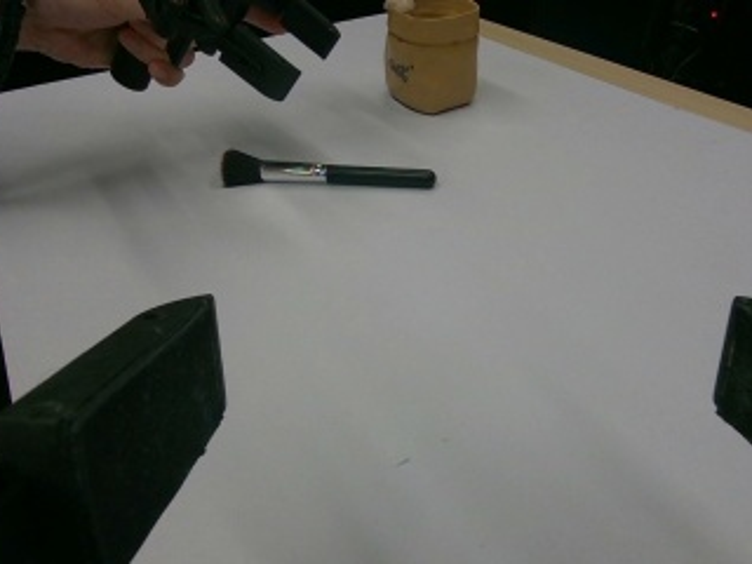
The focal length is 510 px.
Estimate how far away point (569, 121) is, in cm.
41.7
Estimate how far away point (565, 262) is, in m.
0.285
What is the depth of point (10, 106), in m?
0.458
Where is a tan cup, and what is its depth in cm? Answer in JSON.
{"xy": [431, 52], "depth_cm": 39.4}
